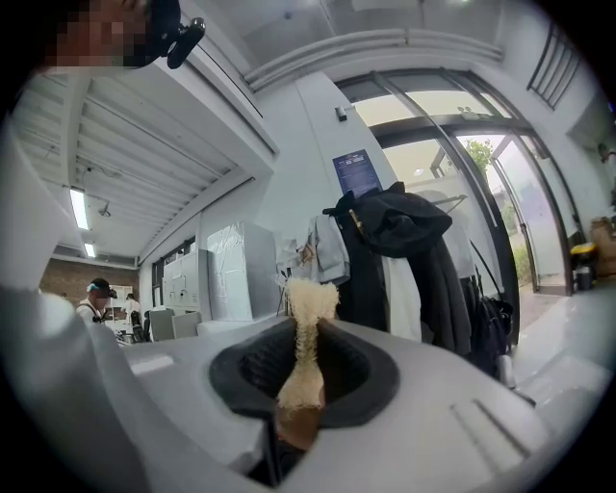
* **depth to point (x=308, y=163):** 130.7 cm
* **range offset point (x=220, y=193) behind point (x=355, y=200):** 88.4 cm
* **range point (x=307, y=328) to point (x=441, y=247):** 68.8 cm
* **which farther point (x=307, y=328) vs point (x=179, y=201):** point (x=179, y=201)
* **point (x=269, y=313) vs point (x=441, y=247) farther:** point (x=269, y=313)
